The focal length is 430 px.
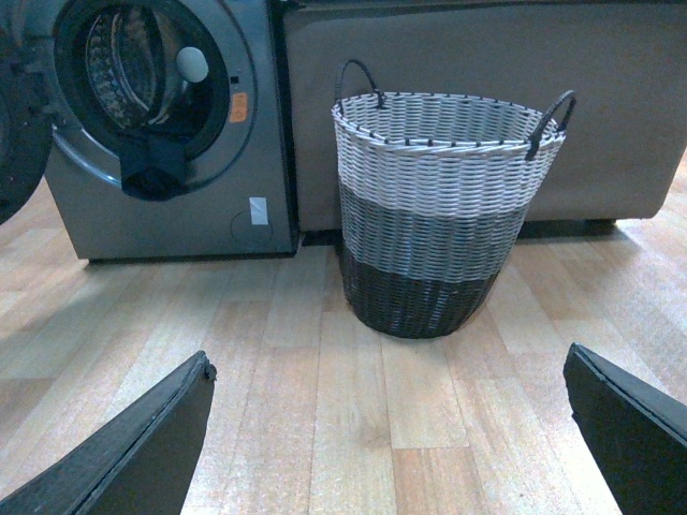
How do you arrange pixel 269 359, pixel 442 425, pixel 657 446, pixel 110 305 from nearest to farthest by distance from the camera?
pixel 657 446 → pixel 442 425 → pixel 269 359 → pixel 110 305

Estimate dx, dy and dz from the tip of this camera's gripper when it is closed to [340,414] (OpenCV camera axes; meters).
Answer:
(-0.013, 0.234, 0.618)

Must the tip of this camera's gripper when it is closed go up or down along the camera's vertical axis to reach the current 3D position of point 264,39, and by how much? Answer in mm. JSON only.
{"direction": "up", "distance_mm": 448}

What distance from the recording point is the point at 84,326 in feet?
3.045

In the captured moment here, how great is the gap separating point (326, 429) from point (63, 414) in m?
0.448

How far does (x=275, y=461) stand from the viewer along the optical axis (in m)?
0.637

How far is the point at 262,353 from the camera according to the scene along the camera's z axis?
33.13 inches

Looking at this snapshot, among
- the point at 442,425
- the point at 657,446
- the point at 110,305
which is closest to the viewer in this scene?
the point at 657,446

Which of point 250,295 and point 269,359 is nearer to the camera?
point 269,359

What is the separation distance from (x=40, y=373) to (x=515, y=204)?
0.920 m

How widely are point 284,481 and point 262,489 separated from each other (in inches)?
1.29

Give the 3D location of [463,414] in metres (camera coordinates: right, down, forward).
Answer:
(0.196, 0.250, 0.698)

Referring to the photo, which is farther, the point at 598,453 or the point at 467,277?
the point at 467,277

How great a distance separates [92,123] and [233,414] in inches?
25.58

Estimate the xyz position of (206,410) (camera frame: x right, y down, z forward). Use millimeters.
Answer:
(-31, 34, 97)

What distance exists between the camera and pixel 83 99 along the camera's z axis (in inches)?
33.43

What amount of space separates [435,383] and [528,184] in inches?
15.09

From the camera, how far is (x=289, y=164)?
0.951 metres

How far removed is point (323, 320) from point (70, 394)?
0.489 m

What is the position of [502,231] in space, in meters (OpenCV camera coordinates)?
(0.273, -0.054, 0.733)

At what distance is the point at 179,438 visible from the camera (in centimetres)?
8.5

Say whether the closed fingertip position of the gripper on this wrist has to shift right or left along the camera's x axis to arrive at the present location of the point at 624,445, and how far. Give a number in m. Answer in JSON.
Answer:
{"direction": "right", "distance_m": 0.045}

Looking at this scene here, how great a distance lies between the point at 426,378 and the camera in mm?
788

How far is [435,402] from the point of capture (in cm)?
73.7

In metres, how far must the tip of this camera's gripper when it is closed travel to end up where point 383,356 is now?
0.760

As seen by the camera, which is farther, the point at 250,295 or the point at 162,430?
the point at 250,295

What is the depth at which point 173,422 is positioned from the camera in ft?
0.270
